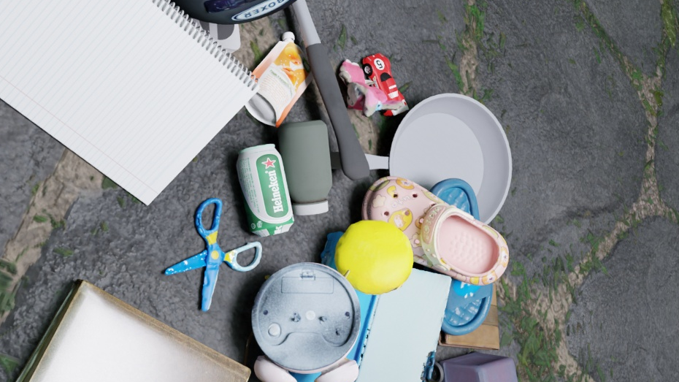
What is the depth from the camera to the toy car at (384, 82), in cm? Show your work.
Edge pixels: (371, 54), (396, 115)
Physical size across the view ≈ 9.2 cm
Size in pixels = √((396 − 371)² + (115 − 54)²) = 66 px
Focal length ≈ 670 px
Distance from the camera = focal length × physical size ÷ size in pixels = 670 × 9.2 ÷ 66 = 93.4 cm
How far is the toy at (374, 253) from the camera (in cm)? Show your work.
Edge pixels: (334, 257), (413, 257)
Physical size across the view ≈ 9.3 cm
Size in pixels = 413 − 334 = 79 px
Distance from the camera = focal length × physical size ÷ size in pixels = 670 × 9.3 ÷ 79 = 78.9 cm
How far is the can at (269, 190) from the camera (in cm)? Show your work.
Edge pixels: (255, 146), (274, 234)
Physical size across the view ≈ 10.4 cm
Size in pixels = √((274 − 255)² + (234 − 146)²) = 90 px
Distance from the camera = focal length × physical size ÷ size in pixels = 670 × 10.4 ÷ 90 = 77.4 cm
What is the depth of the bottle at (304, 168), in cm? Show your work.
Edge pixels: (301, 122), (312, 215)
Physical size across the view ≈ 11.2 cm
Size in pixels = √((312 − 301)² + (215 − 122)²) = 94 px
Distance from the camera = focal length × physical size ÷ size in pixels = 670 × 11.2 ÷ 94 = 79.8 cm
